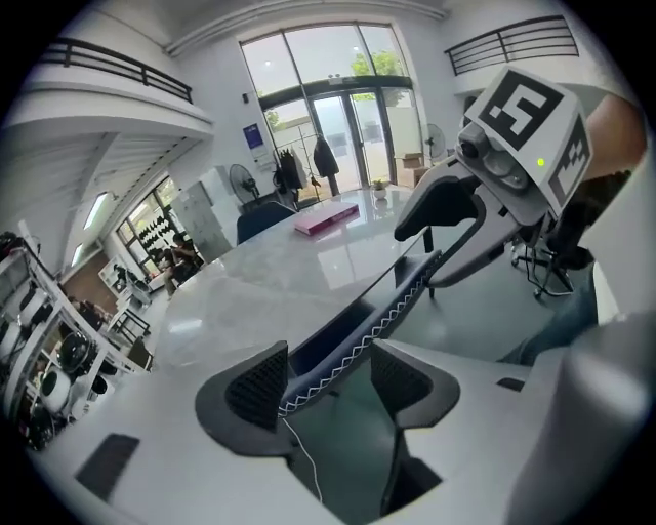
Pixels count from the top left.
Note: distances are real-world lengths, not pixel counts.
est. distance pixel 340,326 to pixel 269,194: 373 cm
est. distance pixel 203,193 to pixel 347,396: 423 cm
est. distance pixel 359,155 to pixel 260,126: 239 cm
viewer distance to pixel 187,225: 295 cm
